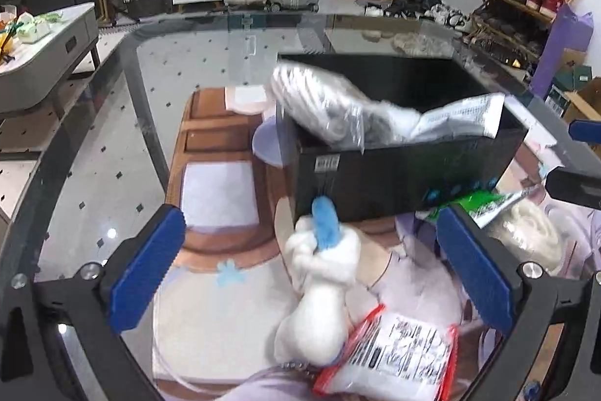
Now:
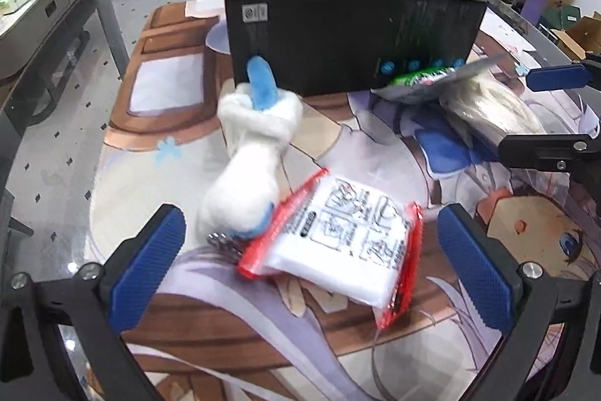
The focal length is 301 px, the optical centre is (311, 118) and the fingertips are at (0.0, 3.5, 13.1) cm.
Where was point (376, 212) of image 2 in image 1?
[426, 342]
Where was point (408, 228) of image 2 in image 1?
[449, 351]
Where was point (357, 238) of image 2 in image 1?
[412, 365]
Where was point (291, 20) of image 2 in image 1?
[356, 165]
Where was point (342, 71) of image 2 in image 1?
[393, 201]
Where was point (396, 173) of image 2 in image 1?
[436, 295]
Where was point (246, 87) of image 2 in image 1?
[309, 222]
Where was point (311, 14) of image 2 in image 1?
[378, 161]
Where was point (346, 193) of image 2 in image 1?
[404, 330]
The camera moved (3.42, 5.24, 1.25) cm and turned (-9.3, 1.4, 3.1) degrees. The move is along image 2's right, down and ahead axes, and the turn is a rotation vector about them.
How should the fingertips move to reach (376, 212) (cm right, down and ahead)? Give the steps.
In image 1: (426, 342)
Lens distortion: too large to triangulate
Estimated depth ≈ 12.0 cm
Right of the camera ≈ 2.7 cm
Down from the camera ≈ 3.9 cm
From the fingertips = (right, down, depth) − fingertips = (2.7, 3.9, 12.0) − (0.0, 3.5, 13.1) = (2.7, 0.4, -1.1) cm
Between the fingers? maybe
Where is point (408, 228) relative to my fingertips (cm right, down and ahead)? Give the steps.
In image 1: (449, 351)
Lens distortion: too large to triangulate
Estimated depth ≈ 11.8 cm
Right of the camera ≈ 4.2 cm
Down from the camera ≈ 4.7 cm
From the fingertips = (right, down, depth) − fingertips = (4.2, 4.7, 11.8) − (0.0, 3.5, 13.1) = (4.2, 1.2, -1.3) cm
Between the fingers? maybe
